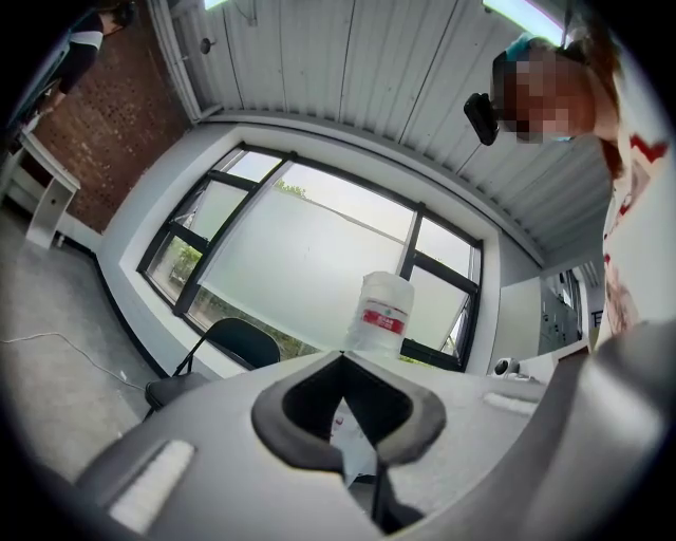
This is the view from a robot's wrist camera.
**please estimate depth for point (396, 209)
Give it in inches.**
Estimated at 63.2 in.

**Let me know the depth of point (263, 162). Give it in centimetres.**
Around 172.8 cm.

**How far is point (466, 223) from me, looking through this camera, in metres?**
Estimated at 1.467 m.

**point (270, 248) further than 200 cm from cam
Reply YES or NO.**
NO.

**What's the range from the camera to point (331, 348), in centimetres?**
I'd say 115.1 cm.

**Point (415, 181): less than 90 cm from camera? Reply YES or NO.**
NO.

